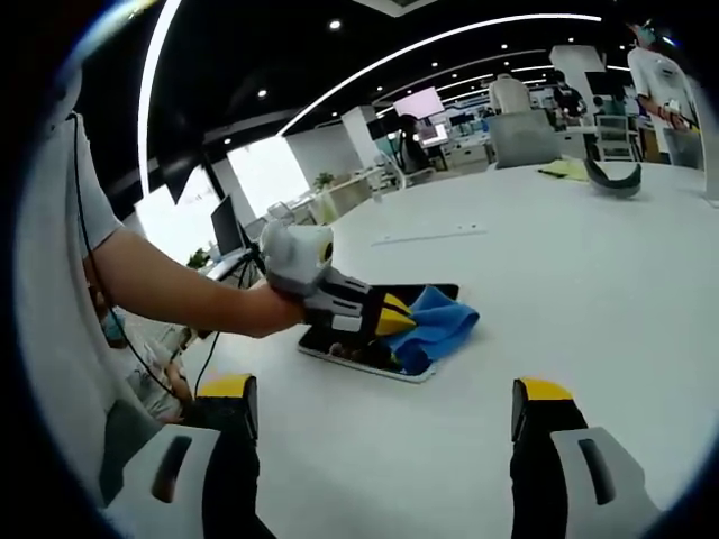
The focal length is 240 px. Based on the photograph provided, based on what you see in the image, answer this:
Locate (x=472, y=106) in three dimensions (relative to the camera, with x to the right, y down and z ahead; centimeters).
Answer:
(247.0, -424.0, 449.2)

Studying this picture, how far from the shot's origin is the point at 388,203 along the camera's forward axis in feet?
3.215

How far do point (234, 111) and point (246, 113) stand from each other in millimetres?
346

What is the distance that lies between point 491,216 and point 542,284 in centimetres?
28.0

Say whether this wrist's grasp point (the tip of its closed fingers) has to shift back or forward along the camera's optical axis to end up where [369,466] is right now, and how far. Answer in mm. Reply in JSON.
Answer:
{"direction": "forward", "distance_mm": 28}

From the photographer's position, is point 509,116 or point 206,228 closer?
point 509,116

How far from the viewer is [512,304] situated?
0.819ft

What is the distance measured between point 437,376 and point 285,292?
18.6cm

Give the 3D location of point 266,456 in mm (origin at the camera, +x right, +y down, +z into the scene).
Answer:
(-122, 207, 187)

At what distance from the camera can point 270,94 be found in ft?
9.581

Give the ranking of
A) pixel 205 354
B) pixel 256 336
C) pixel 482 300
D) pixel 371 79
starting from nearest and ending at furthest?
pixel 256 336, pixel 482 300, pixel 205 354, pixel 371 79

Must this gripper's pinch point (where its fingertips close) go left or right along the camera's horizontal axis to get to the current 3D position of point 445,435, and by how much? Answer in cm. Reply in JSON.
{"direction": "right", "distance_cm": 4.8}

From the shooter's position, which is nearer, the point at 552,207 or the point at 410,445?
the point at 410,445

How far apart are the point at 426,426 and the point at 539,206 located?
0.507m

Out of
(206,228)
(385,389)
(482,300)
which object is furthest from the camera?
(206,228)

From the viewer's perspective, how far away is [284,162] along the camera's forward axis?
479.6 centimetres

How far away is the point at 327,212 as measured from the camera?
412.8cm

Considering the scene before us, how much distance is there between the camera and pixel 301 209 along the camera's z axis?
14.260ft

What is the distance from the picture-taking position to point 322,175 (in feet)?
14.210

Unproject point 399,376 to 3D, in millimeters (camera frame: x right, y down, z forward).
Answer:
(26, 108, 232)

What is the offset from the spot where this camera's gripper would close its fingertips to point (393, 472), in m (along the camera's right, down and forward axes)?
(0.005, 0.109, 0.017)

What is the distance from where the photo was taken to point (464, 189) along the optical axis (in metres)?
0.745

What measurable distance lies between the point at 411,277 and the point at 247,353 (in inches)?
13.59

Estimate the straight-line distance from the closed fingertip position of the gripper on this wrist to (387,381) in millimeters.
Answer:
126

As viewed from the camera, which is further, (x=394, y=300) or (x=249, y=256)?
(x=249, y=256)

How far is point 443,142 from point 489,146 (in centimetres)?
64.4

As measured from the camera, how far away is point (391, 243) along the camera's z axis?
571 millimetres
